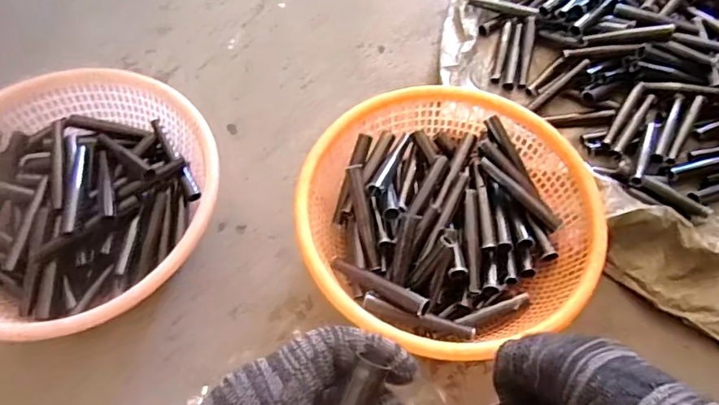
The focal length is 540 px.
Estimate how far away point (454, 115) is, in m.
0.716
